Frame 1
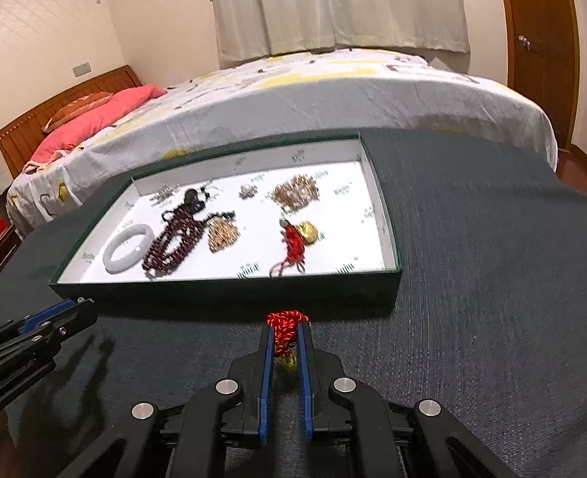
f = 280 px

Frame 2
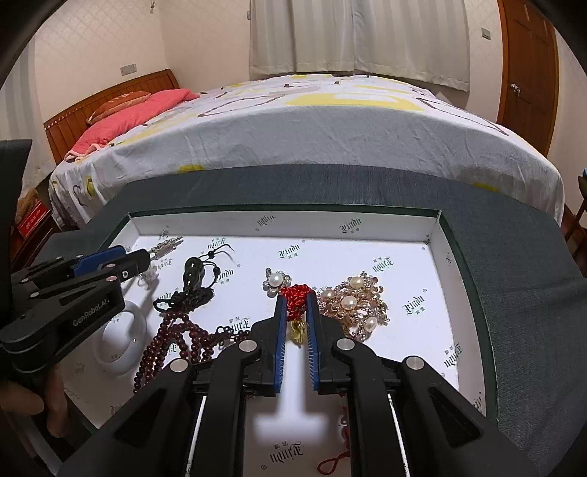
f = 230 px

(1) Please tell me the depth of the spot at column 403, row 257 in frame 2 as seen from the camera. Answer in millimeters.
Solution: 171
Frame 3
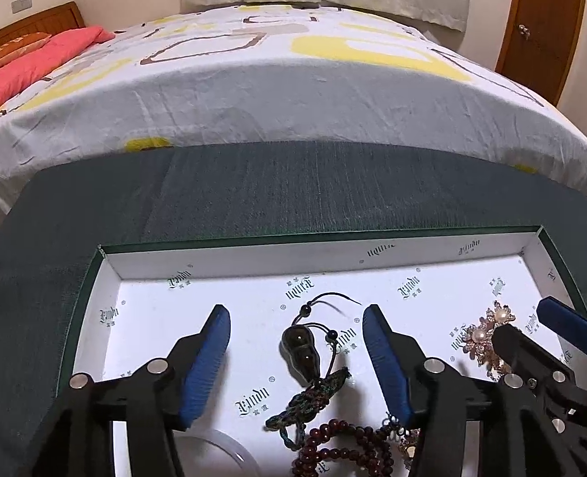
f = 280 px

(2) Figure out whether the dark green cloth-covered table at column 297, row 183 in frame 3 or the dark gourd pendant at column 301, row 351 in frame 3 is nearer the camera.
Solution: dark gourd pendant
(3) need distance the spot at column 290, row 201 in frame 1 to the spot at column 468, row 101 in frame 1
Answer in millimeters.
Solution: 412
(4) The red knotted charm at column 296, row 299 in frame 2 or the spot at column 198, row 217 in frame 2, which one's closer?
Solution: red knotted charm at column 296, row 299 in frame 2
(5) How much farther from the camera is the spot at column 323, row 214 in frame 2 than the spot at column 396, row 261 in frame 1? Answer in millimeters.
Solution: 30
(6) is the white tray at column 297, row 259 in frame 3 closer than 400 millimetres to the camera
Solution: Yes.
